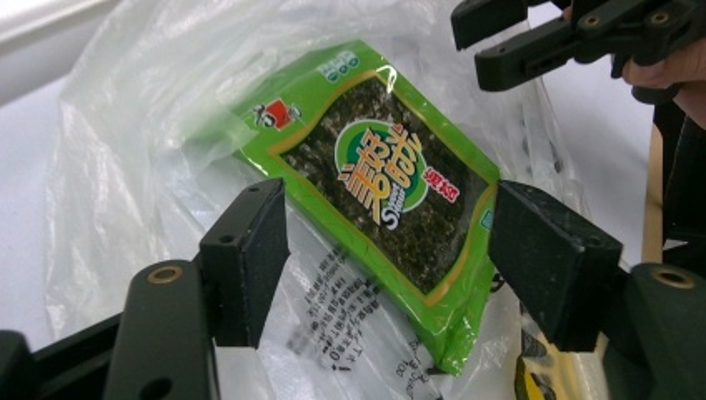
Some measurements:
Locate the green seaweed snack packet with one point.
column 375, row 175
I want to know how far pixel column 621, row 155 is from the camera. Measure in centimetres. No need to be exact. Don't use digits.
thirty-one centimetres
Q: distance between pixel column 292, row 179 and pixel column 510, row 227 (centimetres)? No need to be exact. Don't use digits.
nine centimetres
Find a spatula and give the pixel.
spatula not found
